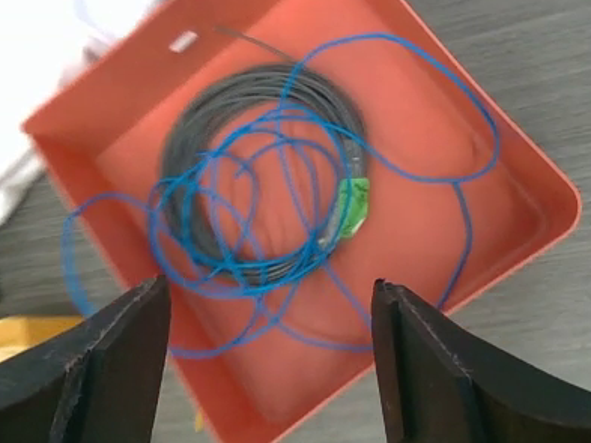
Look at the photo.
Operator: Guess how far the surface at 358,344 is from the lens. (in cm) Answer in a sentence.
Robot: Seen from the camera, the surface at 358,344 lies at a depth of 29.9 cm.
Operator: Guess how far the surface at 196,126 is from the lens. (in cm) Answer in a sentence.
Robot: Seen from the camera, the surface at 196,126 lies at a depth of 32.8 cm.
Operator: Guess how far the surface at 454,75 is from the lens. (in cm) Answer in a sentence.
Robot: Seen from the camera, the surface at 454,75 lies at a depth of 26.0 cm.
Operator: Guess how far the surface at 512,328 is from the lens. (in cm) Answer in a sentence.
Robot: Seen from the camera, the surface at 512,328 lies at a depth of 28.4 cm.
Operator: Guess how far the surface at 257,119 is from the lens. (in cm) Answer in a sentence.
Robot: Seen from the camera, the surface at 257,119 lies at a depth of 32.3 cm.
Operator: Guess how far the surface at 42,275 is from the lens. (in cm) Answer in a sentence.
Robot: Seen from the camera, the surface at 42,275 lies at a depth of 35.1 cm.
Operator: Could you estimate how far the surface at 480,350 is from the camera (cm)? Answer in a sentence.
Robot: In this image, the depth of the surface at 480,350 is roughly 9.8 cm.
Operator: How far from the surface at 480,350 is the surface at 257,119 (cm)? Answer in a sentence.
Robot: The 3D distance between the surface at 257,119 and the surface at 480,350 comes to 24.3 cm.
